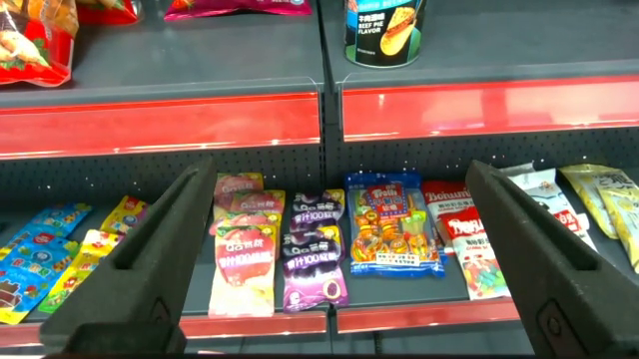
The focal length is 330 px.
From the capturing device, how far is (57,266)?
66.7 centimetres

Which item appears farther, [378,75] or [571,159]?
[571,159]

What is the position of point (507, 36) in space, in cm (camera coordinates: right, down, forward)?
(17.9, -14.2, 31.2)

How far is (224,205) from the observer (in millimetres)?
694

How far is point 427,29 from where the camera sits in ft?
1.07

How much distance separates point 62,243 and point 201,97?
663 millimetres

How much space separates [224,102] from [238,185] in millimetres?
481

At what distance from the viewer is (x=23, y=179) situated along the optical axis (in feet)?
2.44

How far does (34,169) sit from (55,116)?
640 mm

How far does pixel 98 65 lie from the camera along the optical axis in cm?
29.6

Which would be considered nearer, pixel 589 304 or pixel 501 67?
pixel 589 304

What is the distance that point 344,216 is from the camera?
2.185 ft

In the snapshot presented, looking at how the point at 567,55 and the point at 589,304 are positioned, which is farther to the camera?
the point at 567,55

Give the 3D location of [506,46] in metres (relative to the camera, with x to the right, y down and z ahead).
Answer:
(0.168, -0.125, 0.294)

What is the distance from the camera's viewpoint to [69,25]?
0.31 metres

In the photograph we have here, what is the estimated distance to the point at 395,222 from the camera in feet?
2.02

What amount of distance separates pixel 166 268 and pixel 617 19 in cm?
46.3
